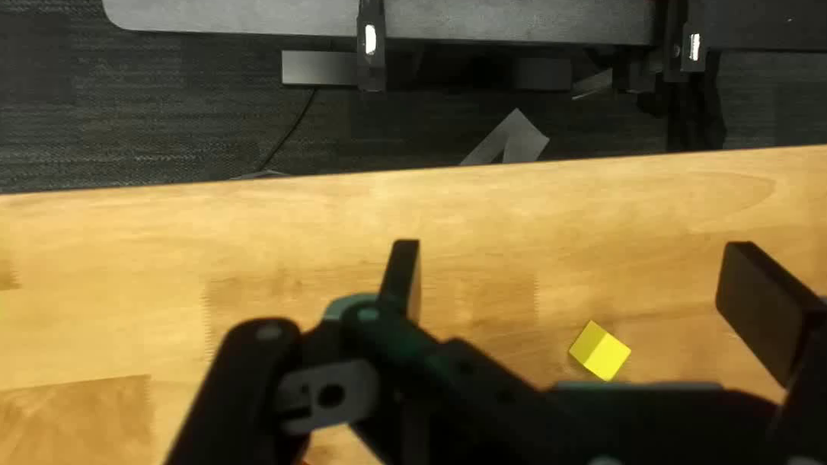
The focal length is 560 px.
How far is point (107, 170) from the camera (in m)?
1.216
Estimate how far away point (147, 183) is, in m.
1.228
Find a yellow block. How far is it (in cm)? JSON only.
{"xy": [601, 351], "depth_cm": 46.2}
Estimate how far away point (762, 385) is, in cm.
51.5
